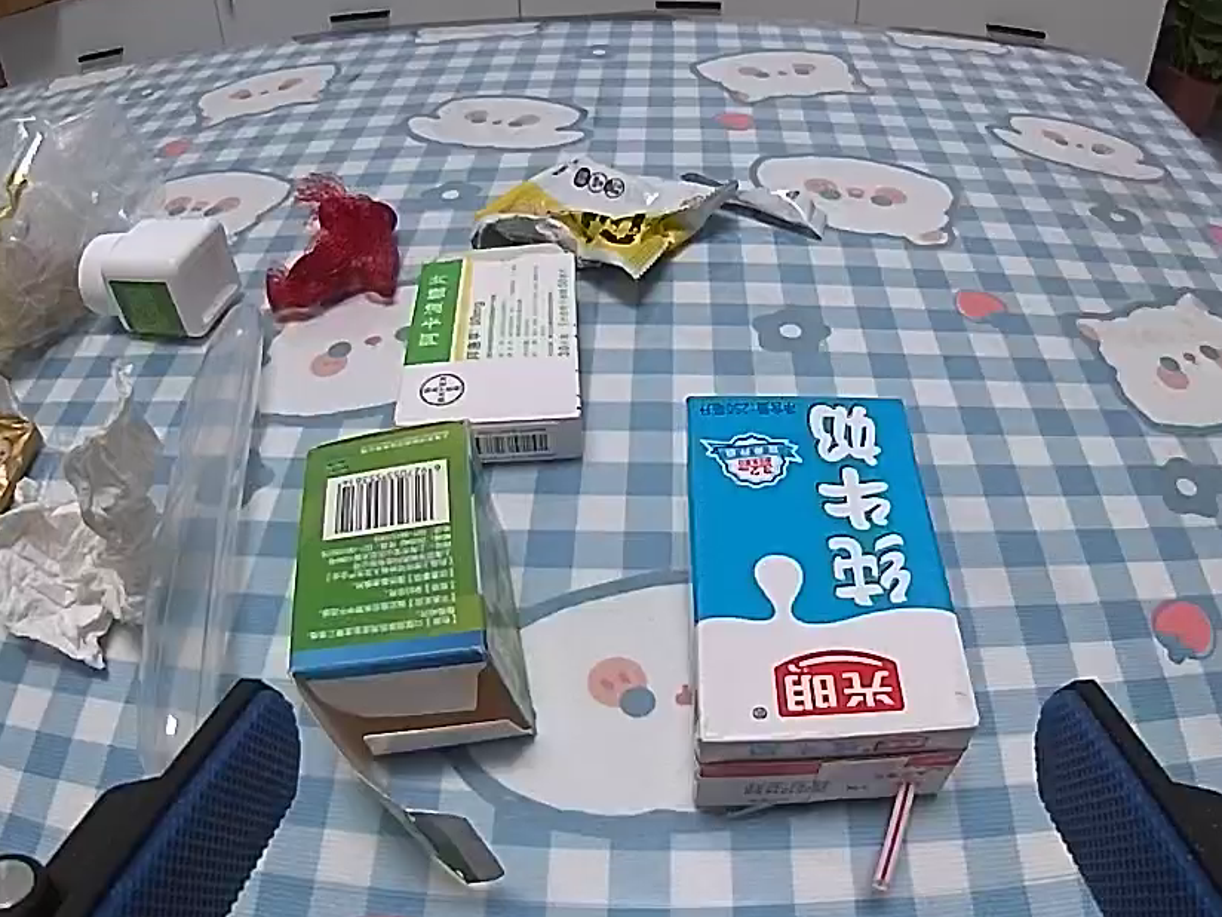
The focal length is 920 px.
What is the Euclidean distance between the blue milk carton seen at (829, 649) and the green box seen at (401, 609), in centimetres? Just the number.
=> 9.9
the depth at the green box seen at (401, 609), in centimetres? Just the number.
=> 20.2
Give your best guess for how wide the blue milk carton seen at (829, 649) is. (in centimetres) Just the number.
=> 6.3
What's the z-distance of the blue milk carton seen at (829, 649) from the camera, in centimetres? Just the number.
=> 20.5
